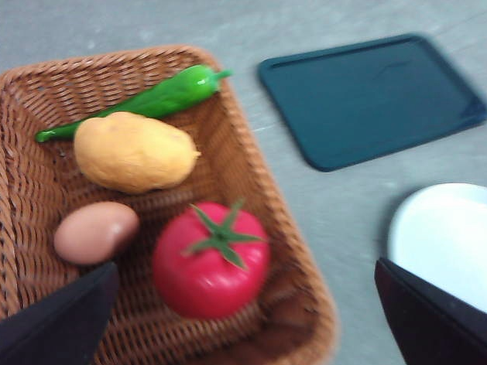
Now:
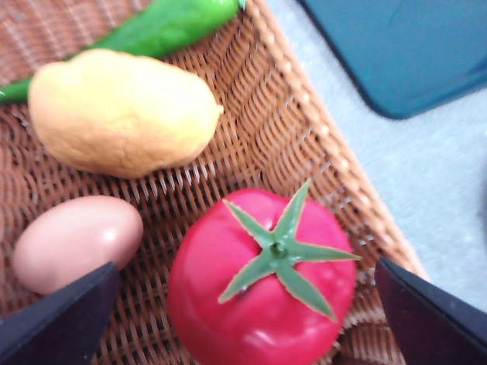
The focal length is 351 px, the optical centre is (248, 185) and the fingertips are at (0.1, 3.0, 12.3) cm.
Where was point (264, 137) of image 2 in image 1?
[227, 174]
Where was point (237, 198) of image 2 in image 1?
[201, 206]
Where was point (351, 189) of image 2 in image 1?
[275, 209]
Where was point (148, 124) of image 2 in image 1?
[149, 158]
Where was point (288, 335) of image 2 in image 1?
[221, 281]
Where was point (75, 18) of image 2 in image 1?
[106, 88]
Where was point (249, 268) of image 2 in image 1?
[202, 242]
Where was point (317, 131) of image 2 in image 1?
[258, 172]
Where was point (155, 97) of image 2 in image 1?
[155, 143]
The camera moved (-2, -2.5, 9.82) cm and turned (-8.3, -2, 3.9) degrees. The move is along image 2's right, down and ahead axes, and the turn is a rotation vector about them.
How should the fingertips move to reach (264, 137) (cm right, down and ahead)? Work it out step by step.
In image 1: (227, 174)
Lens distortion: small
Corrected for the turn = (227, 174) rotated by (8.3, 2, -3.9) degrees = (237, 124)
Disparity in x = 237 - 264 = -27 px
Pixels from centre = 237 - 248 = -11 px
Depth = (focal length * move right - pixels from centre * move ahead) / disparity = (351 * (-2) - (-11) * 9.82) / (-27) = (-702 - (-108.02)) / (-27) = -593.98 / (-27) = 22.0 cm
Right of the camera = (x - centre x) * depth / focal length = (264 - 248) * 22.0 / 351 = 1.0 cm
Down from the camera = (y - centre y) * depth / focal length = (137 - 185) * 22.0 / 351 = -3.0 cm
Offset = (right, down, depth) - fingertips = (1.0, -3.0, 22.0) - (0.1, 3.0, 12.3) = (0.9, -6.0, 9.7) cm
Would the fingertips close on that exact spot? no
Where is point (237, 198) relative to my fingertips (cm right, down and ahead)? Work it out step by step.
In image 1: (201, 206)
Lens distortion: small
Corrected for the turn = (201, 206) rotated by (8.3, 2, -3.9) degrees = (213, 158)
Disparity in y = 158 - 198 = -40 px
Pixels from centre = 158 - 185 = -27 px
Depth = (focal length * move down - pixels from centre * move ahead) / disparity = (351 * (-2.5) - (-27) * 9.82) / (-40) = (-877.5 - (-265.14)) / (-40) = -612.36 / (-40) = 15.3 cm
Right of the camera = (x - centre x) * depth / focal length = (237 - 248) * 15.3 / 351 = -0.5 cm
Down from the camera = (y - centre y) * depth / focal length = (198 - 185) * 15.3 / 351 = 0.6 cm
Offset = (right, down, depth) - fingertips = (-0.5, 0.6, 15.3) - (0.1, 3.0, 12.3) = (-0.6, -2.4, 3.0) cm
Would the fingertips close on that exact spot? no
